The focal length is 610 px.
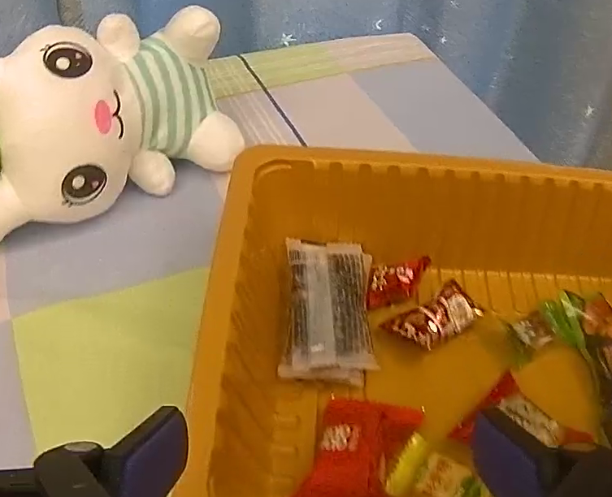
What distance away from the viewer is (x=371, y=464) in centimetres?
24.7

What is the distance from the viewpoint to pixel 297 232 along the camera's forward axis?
0.343m

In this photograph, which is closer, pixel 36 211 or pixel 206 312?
pixel 206 312

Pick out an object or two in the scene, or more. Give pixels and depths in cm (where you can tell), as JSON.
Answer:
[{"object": "red packet", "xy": [351, 468], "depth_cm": 24.5}, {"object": "black-and-clear packet", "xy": [327, 317]}, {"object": "yellow plastic tray", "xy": [461, 183], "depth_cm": 32.5}]

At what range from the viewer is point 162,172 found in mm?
391

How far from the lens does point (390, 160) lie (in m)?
0.325

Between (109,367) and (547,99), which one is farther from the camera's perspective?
(547,99)

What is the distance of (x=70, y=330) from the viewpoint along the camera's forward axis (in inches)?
12.61

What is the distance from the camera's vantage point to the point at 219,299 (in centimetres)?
25.7

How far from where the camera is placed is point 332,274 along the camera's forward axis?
32.2 centimetres

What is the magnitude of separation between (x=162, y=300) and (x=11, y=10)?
0.972ft

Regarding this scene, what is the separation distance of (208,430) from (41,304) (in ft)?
0.561

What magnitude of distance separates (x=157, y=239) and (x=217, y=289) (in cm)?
12.5

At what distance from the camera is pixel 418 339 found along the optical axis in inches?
12.06

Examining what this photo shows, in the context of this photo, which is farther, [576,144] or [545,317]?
[576,144]

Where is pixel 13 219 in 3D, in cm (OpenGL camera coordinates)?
(-18.0, 1.9, -34.4)

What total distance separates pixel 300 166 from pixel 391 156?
1.96 inches

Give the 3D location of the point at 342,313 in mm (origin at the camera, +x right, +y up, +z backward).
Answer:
(18, -33, -306)
